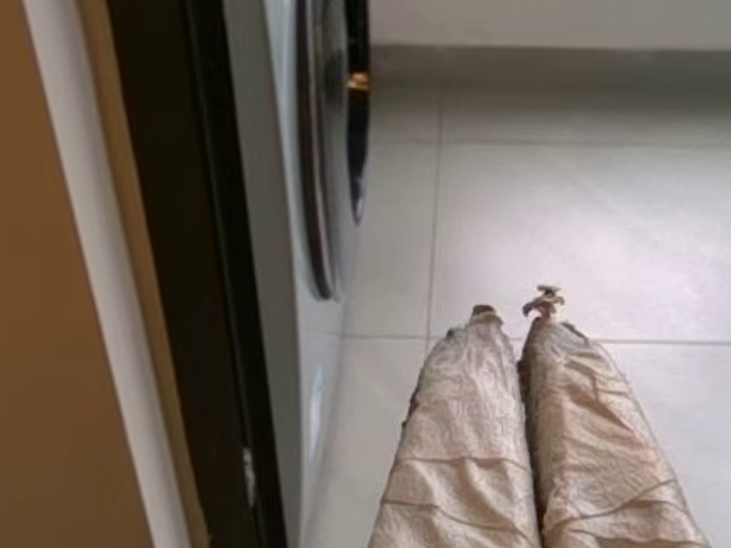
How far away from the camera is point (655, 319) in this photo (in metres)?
1.529

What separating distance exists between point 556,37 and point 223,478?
1542mm

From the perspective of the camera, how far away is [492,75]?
2.058 meters

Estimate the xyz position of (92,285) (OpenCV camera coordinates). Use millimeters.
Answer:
(-110, 6, 458)

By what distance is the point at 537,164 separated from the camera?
1818 millimetres

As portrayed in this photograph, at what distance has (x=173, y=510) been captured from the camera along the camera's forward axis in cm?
59.1

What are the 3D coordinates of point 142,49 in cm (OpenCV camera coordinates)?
(-9.2, -9.3, 48.4)

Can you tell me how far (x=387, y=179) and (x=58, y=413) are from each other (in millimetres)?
1356

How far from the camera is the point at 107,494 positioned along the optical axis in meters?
0.523

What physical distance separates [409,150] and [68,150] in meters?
1.449

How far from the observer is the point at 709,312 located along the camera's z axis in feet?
5.027

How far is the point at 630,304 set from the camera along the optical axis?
1558 mm

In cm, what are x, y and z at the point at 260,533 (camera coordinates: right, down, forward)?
(-6.3, 16.1, 67.0)

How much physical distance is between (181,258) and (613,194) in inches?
51.23

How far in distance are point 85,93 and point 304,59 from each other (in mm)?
443

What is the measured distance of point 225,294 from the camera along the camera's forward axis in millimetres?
560

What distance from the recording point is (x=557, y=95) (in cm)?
195.9
